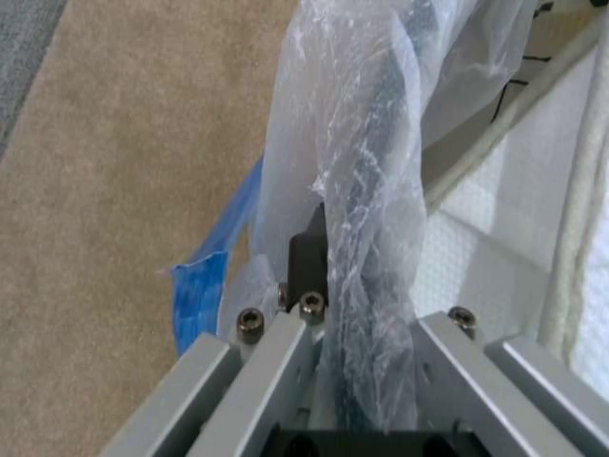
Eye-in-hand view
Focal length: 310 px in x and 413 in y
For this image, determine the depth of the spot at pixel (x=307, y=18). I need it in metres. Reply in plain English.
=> In this image, the depth of the spot at pixel (x=307, y=18) is roughly 0.149m.
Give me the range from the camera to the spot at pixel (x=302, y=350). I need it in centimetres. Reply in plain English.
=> Relative to the camera, the spot at pixel (x=302, y=350) sits at a depth of 8.8cm.
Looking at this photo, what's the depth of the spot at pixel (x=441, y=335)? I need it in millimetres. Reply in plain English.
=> In camera coordinates, the spot at pixel (x=441, y=335) has a depth of 83mm.
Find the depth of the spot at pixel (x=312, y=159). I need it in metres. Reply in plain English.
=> From the lens, the spot at pixel (x=312, y=159) is about 0.144m away.
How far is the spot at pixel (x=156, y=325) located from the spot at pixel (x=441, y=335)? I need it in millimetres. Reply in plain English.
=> The distance from the spot at pixel (x=156, y=325) to the spot at pixel (x=441, y=335) is 405mm.
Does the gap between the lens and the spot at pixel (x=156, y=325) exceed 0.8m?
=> nope
